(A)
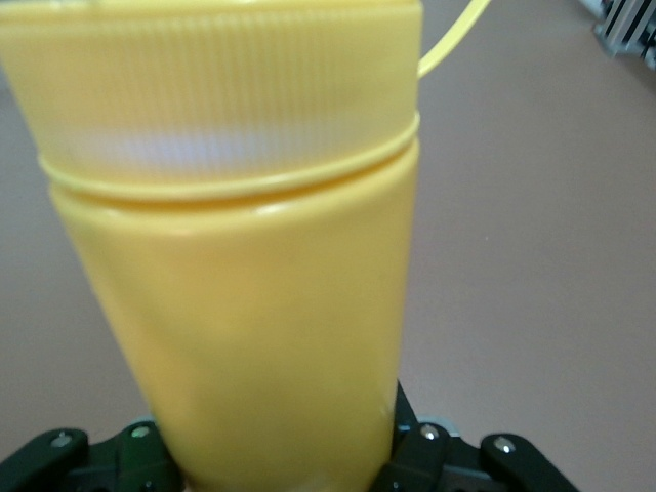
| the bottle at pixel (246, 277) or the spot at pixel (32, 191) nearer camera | The bottle at pixel (246, 277) |
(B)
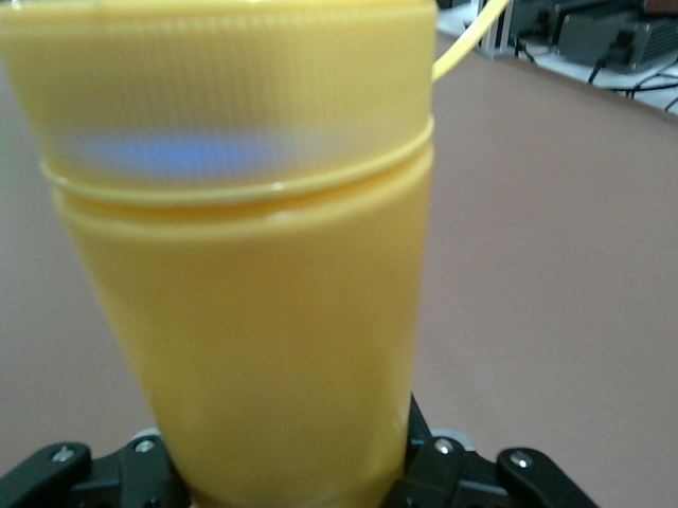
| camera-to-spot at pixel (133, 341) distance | 7.0 centimeters |
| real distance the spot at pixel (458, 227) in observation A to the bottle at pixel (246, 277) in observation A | 33.4 centimeters |
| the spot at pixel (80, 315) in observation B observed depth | 24.9 centimeters |
